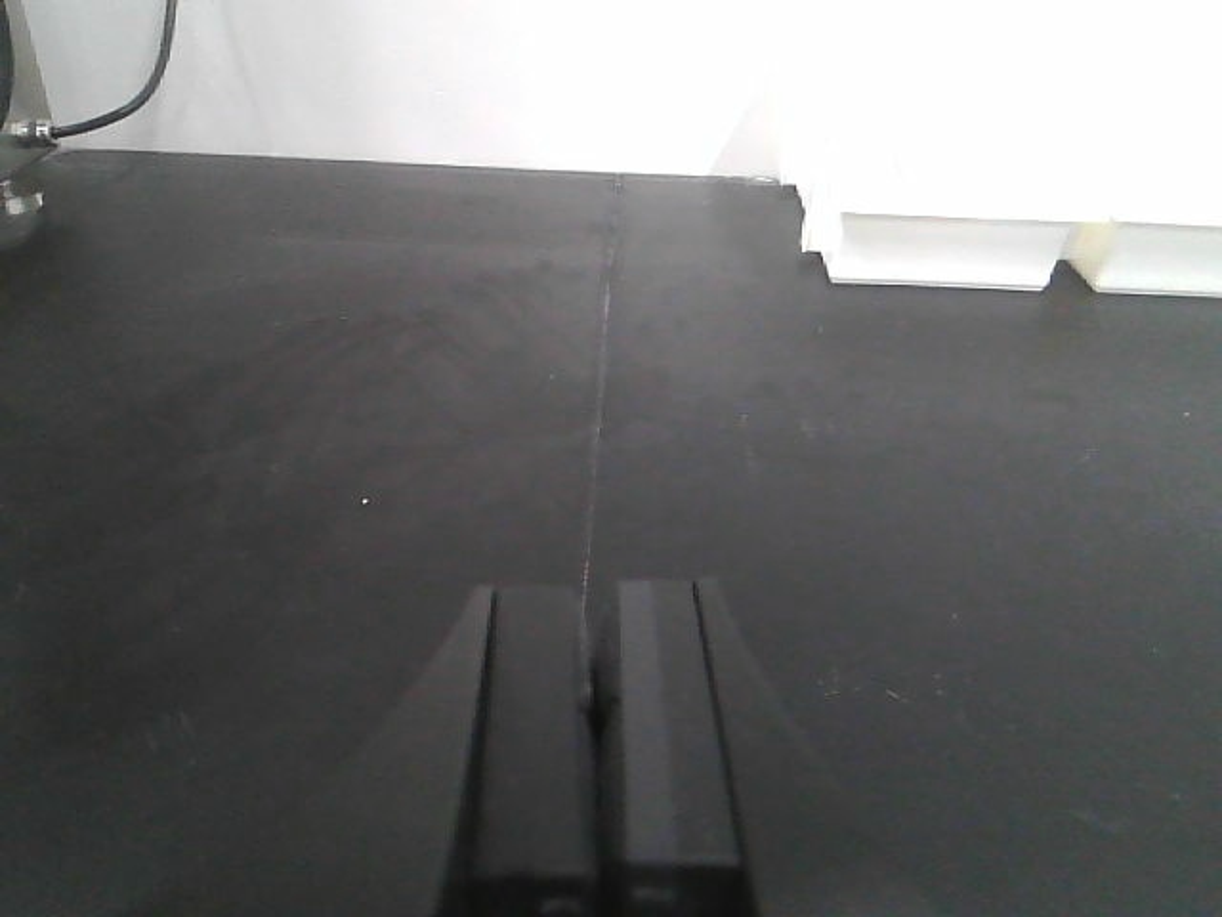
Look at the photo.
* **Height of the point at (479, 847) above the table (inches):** 6.9
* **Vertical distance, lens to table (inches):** 9.6
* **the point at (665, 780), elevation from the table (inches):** 6.9
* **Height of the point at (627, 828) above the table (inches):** 6.9
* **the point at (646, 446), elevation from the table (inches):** 0.0
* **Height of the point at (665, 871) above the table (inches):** 7.0
